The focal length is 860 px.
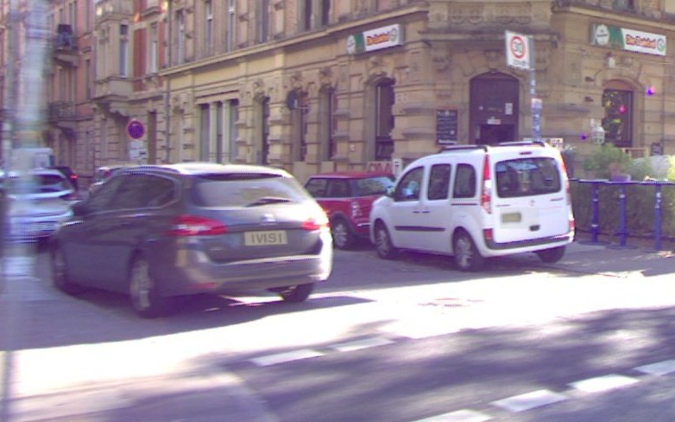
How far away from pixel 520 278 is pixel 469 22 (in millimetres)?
9643

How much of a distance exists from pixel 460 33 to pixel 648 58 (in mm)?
5506

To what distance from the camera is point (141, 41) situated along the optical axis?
40.1m

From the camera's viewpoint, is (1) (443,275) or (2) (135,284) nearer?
(2) (135,284)

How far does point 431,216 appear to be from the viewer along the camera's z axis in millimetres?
13475

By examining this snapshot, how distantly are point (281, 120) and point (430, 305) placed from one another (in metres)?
19.5

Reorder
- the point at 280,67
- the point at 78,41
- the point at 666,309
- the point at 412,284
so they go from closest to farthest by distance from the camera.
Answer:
the point at 666,309 < the point at 412,284 < the point at 280,67 < the point at 78,41

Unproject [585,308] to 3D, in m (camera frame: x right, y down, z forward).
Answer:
(2.43, 0.94, 8.21)

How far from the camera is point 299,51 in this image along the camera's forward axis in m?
26.5

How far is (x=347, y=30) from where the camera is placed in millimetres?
23306

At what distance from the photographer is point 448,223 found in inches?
511

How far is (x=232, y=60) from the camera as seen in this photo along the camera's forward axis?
3088 cm

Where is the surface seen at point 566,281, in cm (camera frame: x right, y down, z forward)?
(281, 85, 1031)

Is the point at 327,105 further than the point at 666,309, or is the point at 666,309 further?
the point at 327,105

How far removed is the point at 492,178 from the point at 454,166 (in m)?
0.91

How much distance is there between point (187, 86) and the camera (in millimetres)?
34625

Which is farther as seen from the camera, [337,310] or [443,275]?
[443,275]

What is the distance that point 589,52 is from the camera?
64.3 ft

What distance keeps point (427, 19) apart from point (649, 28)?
5.76 meters

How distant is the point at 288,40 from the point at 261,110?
150 inches

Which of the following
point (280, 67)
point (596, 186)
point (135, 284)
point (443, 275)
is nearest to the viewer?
point (135, 284)

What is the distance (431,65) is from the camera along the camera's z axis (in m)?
20.2

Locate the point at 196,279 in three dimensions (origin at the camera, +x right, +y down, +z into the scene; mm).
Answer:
(-1239, 596, 8198)
